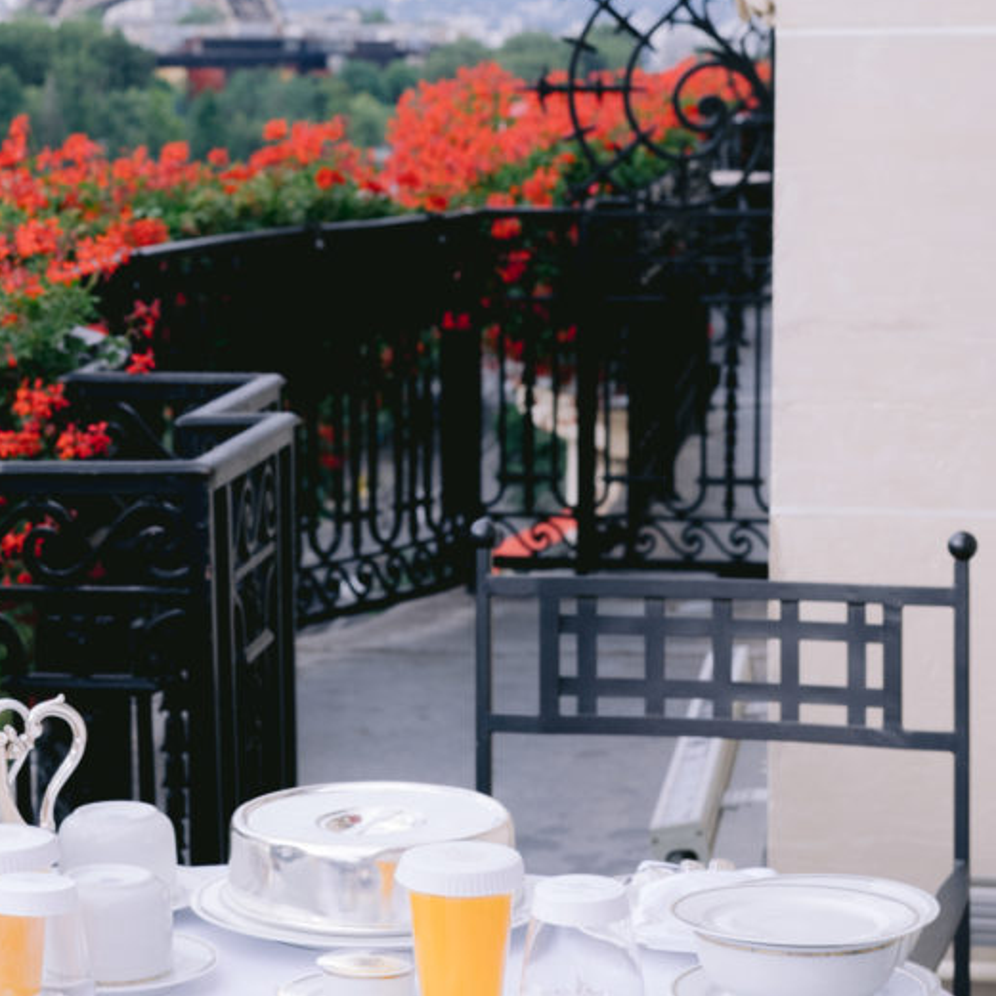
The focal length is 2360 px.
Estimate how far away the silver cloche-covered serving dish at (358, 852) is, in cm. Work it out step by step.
Opposite edges: (230, 837), (513, 837)
Real size ~ 29.3 cm
Size in pixels = 513 - 230 = 283 px
Distance = focal length * real size / size in pixels = 2360 * 29.3 / 283 = 244.3 cm
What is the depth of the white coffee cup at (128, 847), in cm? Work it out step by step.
Opposite edges: (59, 827), (177, 866)
Real size ~ 12.6 cm
Size in pixels = sqrt((177 - 59)**2 + (866 - 827)**2) = 124 px
Distance = focal length * real size / size in pixels = 2360 * 12.6 / 124 = 239.8 cm
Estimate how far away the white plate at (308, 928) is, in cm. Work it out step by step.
Opposite edges: (194, 891), (409, 955)
Real size ~ 22.6 cm
Size in pixels = sqrt((409 - 194)**2 + (955 - 891)**2) = 224 px
Distance = focal length * real size / size in pixels = 2360 * 22.6 / 224 = 238.1 cm
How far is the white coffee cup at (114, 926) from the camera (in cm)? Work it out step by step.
Opposite edges: (121, 863), (121, 987)
Real size ~ 11.9 cm
Size in pixels = 987 - 863 = 124 px
Distance = focal length * real size / size in pixels = 2360 * 11.9 / 124 = 226.5 cm
